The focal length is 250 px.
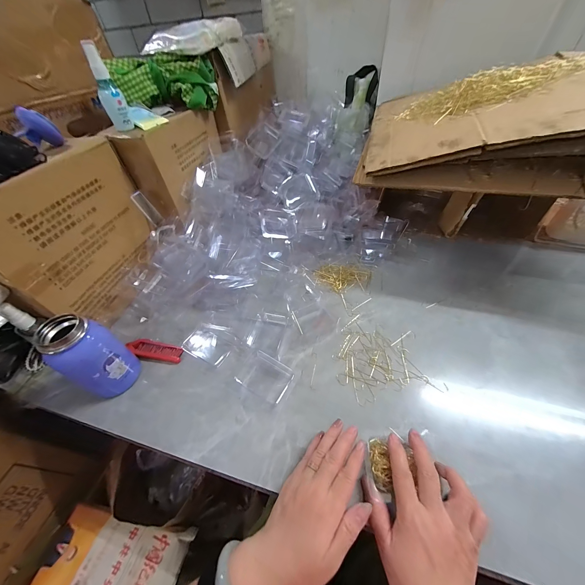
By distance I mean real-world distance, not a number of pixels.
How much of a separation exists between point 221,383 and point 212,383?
1.6 cm

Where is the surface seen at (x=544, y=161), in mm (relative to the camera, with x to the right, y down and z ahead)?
(410, -213, 403)

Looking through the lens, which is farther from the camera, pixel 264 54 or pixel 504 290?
pixel 264 54

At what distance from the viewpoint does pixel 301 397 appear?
377mm

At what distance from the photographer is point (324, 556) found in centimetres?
23.3

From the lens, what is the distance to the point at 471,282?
0.52m

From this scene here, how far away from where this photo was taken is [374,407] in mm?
363

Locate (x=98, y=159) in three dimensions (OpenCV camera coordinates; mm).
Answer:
(-349, -239, 445)

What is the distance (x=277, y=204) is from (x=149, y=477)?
2.502 feet

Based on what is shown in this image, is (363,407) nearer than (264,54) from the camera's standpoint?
Yes

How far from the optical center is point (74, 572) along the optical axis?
45.7 centimetres

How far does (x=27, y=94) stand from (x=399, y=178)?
799mm

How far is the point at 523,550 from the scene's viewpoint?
0.867 ft

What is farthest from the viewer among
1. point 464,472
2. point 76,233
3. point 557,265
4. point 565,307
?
point 557,265

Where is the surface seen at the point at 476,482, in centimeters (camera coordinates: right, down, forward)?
(22.5, 23.2, 30.2)

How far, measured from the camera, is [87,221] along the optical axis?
0.44 metres

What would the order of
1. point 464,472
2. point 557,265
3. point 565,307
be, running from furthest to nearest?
point 557,265
point 565,307
point 464,472

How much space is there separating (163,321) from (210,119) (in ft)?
1.73

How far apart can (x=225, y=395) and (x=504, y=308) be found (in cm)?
53.5

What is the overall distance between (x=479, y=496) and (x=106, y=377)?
51.1 cm

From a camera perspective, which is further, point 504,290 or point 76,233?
point 504,290

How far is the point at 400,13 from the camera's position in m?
0.59

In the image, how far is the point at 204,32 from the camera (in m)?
0.51
